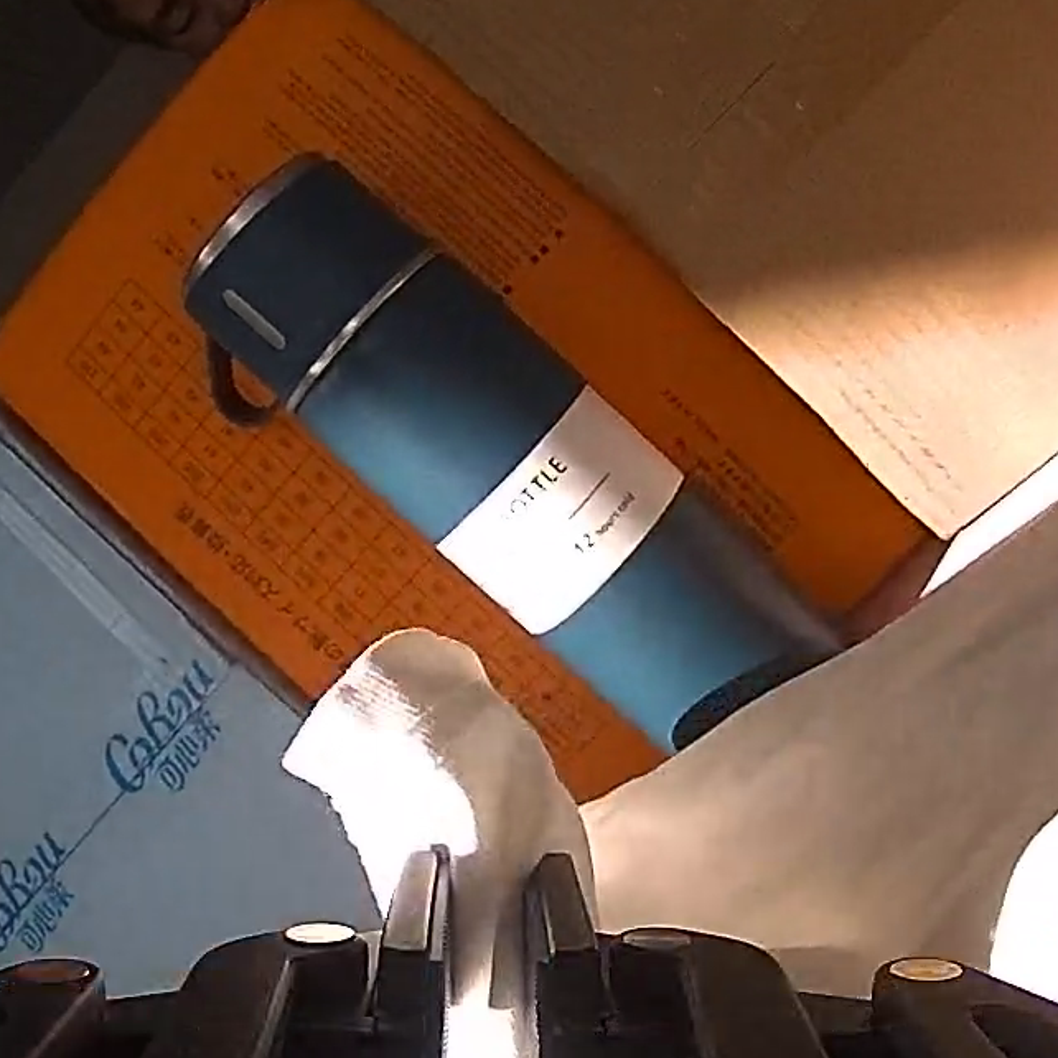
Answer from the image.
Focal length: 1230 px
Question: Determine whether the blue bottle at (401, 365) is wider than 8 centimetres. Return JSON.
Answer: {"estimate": false}

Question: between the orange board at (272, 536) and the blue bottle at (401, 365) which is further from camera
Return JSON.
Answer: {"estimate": "orange board"}

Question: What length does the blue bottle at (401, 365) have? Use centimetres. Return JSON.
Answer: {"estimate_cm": 18.9}

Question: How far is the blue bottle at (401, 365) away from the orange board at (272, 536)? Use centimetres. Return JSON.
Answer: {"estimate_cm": 11.2}

